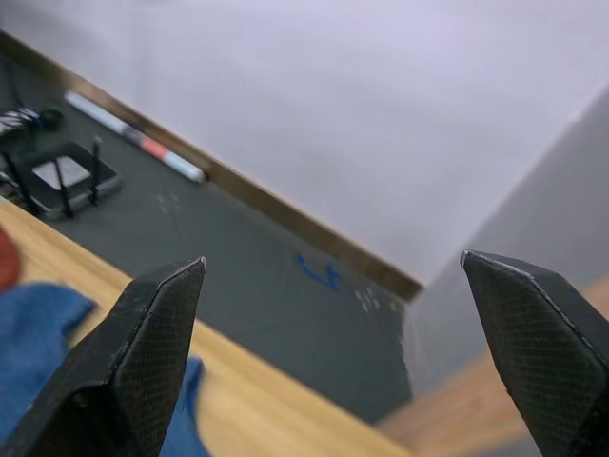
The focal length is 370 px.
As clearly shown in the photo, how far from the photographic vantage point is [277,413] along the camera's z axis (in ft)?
0.742

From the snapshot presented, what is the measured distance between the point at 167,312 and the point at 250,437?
17.0 centimetres

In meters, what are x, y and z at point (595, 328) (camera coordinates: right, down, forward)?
(0.051, 0.018, 0.064)

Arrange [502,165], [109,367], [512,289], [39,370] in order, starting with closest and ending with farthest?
[109,367], [512,289], [39,370], [502,165]

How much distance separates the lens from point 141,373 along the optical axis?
6.6 cm

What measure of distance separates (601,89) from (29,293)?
896 millimetres

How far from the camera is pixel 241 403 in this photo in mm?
224

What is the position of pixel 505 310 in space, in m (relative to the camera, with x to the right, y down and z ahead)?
(0.047, 0.020, 0.086)

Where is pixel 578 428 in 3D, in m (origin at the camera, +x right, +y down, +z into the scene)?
(0.048, 0.035, 0.063)

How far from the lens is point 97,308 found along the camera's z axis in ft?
0.822

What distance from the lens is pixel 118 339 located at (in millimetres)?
64

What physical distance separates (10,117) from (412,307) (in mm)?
1389

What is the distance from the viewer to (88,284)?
259 millimetres

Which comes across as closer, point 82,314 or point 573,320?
point 573,320

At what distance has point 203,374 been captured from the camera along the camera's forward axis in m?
0.230

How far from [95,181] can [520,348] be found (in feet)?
3.635

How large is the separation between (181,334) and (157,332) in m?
0.015

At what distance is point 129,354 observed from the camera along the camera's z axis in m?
0.063

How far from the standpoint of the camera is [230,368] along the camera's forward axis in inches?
9.28

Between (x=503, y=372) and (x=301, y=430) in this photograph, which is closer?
(x=503, y=372)

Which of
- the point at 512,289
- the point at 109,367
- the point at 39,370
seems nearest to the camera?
the point at 109,367
